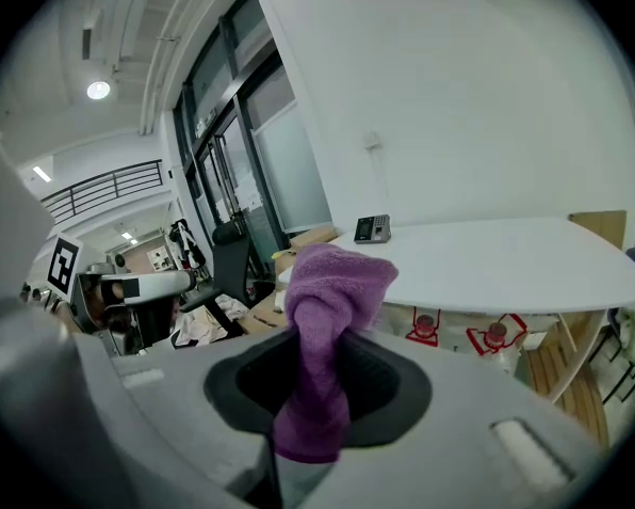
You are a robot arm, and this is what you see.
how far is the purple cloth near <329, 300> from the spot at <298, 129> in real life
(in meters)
The actual distance between the spot at <298, 129> and the purple cloth near <329, 300> is close to 1.676 m.
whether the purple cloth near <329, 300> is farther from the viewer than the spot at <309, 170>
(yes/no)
No.
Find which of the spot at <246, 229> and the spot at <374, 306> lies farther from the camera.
Comparing the spot at <246, 229> with the spot at <374, 306>, the object at greater depth is the spot at <246, 229>.
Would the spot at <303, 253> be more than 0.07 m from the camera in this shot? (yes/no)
Yes.
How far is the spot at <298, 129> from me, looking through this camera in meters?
The range from the camera to the spot at <298, 129> is 1.266 m.
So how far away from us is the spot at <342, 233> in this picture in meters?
The spot at <342, 233> appears at a camera distance of 1.088 m.
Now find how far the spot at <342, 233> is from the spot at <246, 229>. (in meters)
The distance of the spot at <246, 229> from the spot at <342, 233> is about 1.789 m.
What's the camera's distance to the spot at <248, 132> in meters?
From the lens, the spot at <248, 132> is about 1.515 m away.
